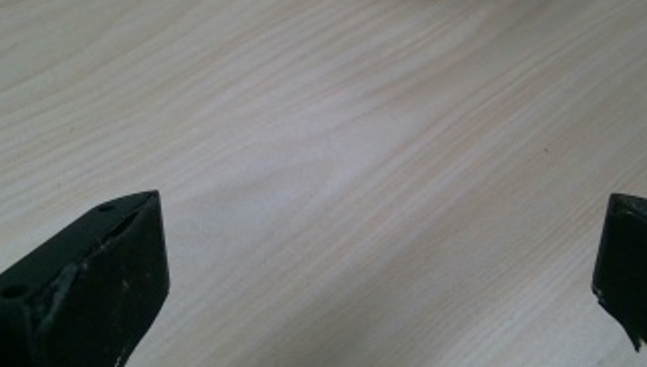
nearest pick (the point at (593, 1), the point at (297, 323)): point at (297, 323)
nearest pick (the point at (494, 65), the point at (641, 301)): point at (641, 301)
nearest pick (the point at (379, 214), the point at (194, 37)): point at (379, 214)
the point at (194, 37) / the point at (641, 301) distance (m): 0.22
the point at (101, 71) distance from viewpoint (m): 0.21
